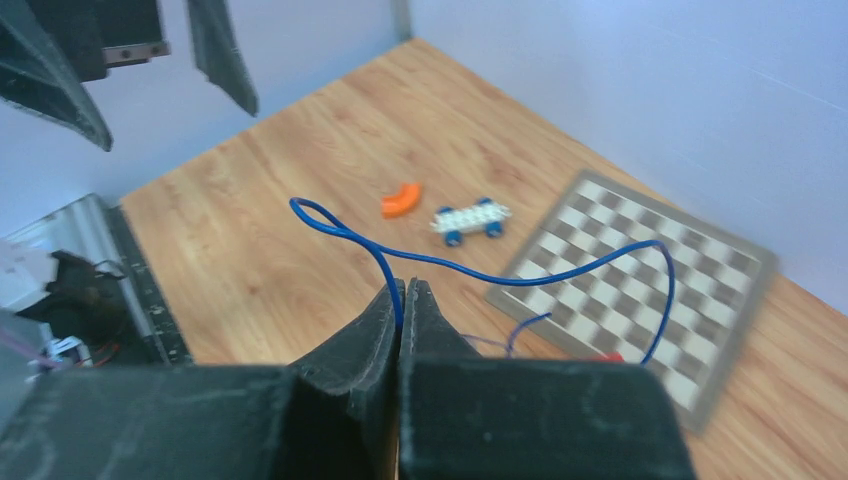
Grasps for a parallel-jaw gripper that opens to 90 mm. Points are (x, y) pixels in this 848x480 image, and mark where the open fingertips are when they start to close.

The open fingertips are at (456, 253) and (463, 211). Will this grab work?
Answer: Yes

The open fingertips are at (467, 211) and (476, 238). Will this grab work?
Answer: Yes

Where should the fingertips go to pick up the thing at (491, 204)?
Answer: [[466, 206], [480, 243]]

